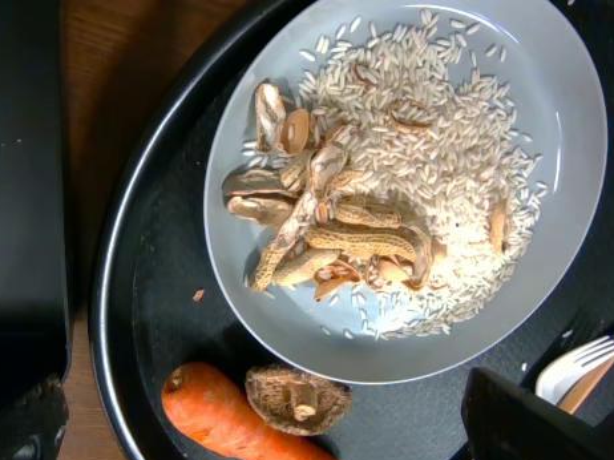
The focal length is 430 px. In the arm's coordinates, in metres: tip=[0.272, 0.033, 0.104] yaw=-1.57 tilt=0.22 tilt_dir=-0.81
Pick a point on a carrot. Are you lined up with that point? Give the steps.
Carrot: at (211, 416)
Where the gripper would land: (230, 248)
Gap right in the image ~ -0.012 m
Gap up in the image ~ -0.078 m
Image right, in the arm's axes = (cos(yaw), sin(yaw)) = (cos(-1.57), sin(-1.57)) = (0.001, -1.000)
Image up, in the arm's axes = (-sin(yaw), cos(yaw)) = (1.000, 0.001)
Move = gap right * image right + gap up * image up = -0.012 * (0.001, -1.000) + (-0.078) * (1.000, 0.001) = (-0.078, 0.012) m
New position = tip + move = (0.272, 0.033) + (-0.078, 0.012) = (0.194, 0.045) m
Distance to move = sqrt((-0.078)**2 + 0.012**2) = 0.079 m
Lined up (within 0.02 m)? 0.079 >= 0.02, so no
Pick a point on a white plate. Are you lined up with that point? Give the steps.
White plate: at (546, 68)
Where the gripper would land: (230, 248)
Gap right in the image ~ 0.142 m
Gap up in the image ~ 0.077 m
Image right, in the arm's axes = (cos(yaw), sin(yaw)) = (cos(-1.57), sin(-1.57)) = (0.001, -1.000)
Image up, in the arm's axes = (-sin(yaw), cos(yaw)) = (1.000, 0.001)
Move = gap right * image right + gap up * image up = 0.142 * (0.001, -1.000) + 0.077 * (1.000, 0.001) = (0.077, -0.142) m
New position = tip + move = (0.272, 0.033) + (0.077, -0.142) = (0.349, -0.109) m
Distance to move = sqrt(0.077**2 + (-0.142)**2) = 0.162 m
Lined up (within 0.02 m)? 0.162 >= 0.02, so no
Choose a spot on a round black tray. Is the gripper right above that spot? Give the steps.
Round black tray: at (398, 436)
Where the gripper would land: (230, 248)
Gap right in the image ~ 0.100 m
Gap up in the image ~ -0.132 m
Image right, in the arm's axes = (cos(yaw), sin(yaw)) = (cos(-1.57), sin(-1.57)) = (0.001, -1.000)
Image up, in the arm's axes = (-sin(yaw), cos(yaw)) = (1.000, 0.001)
Move = gap right * image right + gap up * image up = 0.100 * (0.001, -1.000) + (-0.132) * (1.000, 0.001) = (-0.132, -0.100) m
New position = tip + move = (0.272, 0.033) + (-0.132, -0.100) = (0.140, -0.067) m
Distance to move = sqrt((-0.132)**2 + (-0.100)**2) = 0.166 m
Lined up (within 0.02 m)? 0.166 >= 0.02, so no
